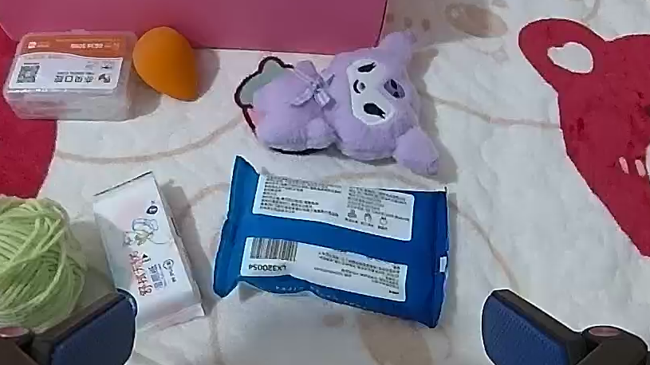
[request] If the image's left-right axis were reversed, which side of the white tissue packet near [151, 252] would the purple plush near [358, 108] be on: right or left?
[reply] left
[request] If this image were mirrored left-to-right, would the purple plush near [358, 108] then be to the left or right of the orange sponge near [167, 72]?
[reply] left
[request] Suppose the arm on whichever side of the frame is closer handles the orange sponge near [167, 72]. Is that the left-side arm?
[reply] yes
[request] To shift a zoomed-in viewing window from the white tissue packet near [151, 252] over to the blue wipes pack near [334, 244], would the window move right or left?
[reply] right
